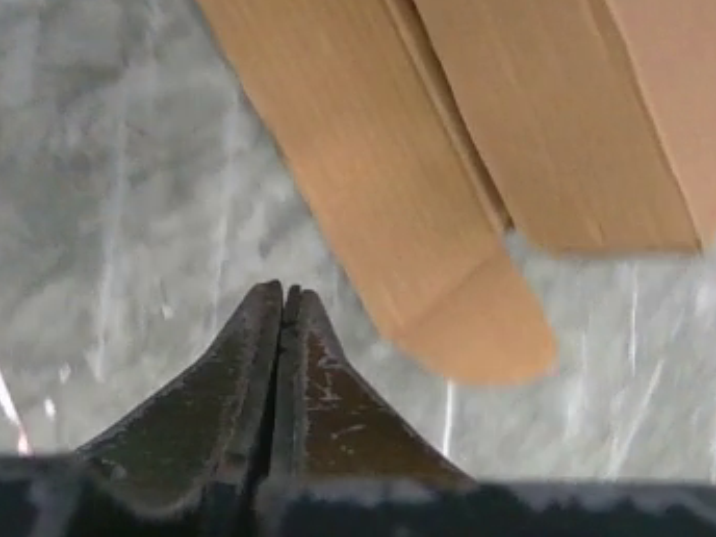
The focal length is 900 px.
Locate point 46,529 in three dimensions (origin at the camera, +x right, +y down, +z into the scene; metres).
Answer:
(-0.012, 0.010, 0.034)

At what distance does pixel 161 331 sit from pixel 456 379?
3.76 inches

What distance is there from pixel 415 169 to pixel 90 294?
0.095 meters

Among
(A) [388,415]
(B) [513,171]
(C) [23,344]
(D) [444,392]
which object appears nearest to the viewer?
(A) [388,415]

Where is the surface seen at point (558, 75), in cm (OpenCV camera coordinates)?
(4.9, -4.7, 21.7)

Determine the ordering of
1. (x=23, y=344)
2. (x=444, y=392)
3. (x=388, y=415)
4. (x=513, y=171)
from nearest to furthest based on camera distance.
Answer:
(x=388, y=415), (x=23, y=344), (x=513, y=171), (x=444, y=392)

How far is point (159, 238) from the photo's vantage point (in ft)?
0.734

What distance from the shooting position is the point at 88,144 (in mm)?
211

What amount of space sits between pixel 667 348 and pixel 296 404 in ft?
0.841

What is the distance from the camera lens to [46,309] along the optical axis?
212mm

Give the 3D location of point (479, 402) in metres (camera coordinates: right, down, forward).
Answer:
(0.037, 0.041, 0.284)

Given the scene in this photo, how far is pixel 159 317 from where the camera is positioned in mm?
227

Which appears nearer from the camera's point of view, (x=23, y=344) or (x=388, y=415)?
(x=388, y=415)

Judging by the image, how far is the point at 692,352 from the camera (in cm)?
33.0

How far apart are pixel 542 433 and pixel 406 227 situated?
9.1cm

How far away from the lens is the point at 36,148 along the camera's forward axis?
205 millimetres

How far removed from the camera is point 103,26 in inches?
8.19

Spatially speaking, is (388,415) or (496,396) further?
(496,396)

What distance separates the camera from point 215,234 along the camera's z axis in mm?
231

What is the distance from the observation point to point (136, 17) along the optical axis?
212mm

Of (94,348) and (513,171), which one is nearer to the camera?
(94,348)

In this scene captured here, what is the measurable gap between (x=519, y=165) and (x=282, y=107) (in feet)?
0.212

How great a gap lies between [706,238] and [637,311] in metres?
0.089
